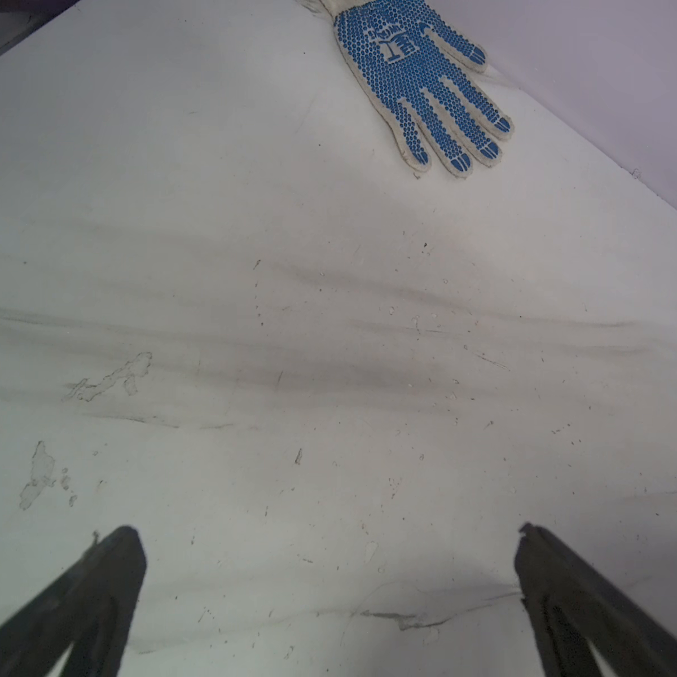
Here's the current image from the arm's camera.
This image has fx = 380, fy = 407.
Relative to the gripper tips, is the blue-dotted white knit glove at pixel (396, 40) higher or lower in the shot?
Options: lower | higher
higher
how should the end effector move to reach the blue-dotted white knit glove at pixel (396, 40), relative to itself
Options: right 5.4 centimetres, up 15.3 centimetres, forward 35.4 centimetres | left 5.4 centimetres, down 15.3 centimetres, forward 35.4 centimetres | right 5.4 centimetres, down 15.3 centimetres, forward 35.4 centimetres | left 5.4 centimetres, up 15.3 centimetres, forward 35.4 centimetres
right 5.4 centimetres, up 15.3 centimetres, forward 35.4 centimetres
